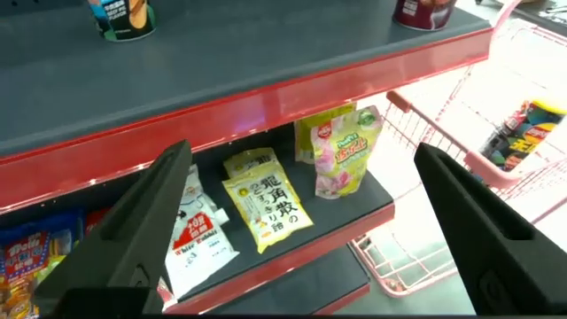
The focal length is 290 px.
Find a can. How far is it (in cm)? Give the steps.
Pixel: (523, 133)
Opposite edges: (508, 118), (537, 147)
Size in the image = sqrt((537 - 508)^2 + (147 - 118)^2) = 41 px
Actual size ≈ 6.8 cm
Distance from the camera = focal length * actual size / size in the image = 290 * 6.8 / 41 = 48.1 cm
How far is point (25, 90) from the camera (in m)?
0.267
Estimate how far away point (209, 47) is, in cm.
31.4
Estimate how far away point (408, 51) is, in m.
0.330
